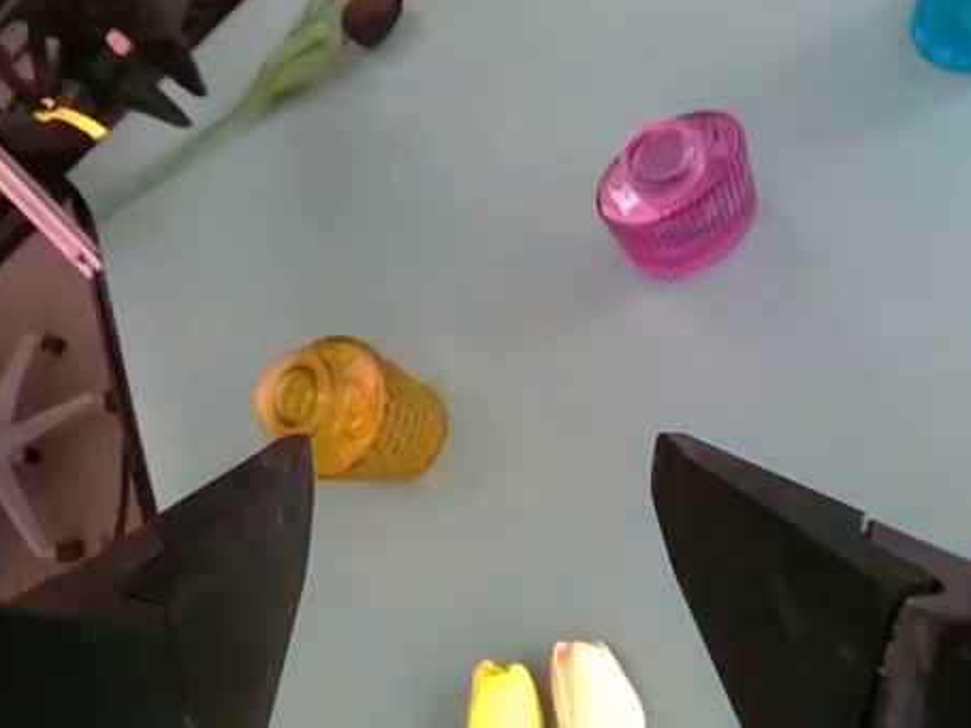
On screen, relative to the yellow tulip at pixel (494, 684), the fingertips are higher.
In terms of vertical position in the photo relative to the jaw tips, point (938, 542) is further down.
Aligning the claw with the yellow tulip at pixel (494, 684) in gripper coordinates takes 1.7 centimeters right and 20.3 centimeters down.
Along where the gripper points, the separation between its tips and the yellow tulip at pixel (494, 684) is 14.7 centimeters.
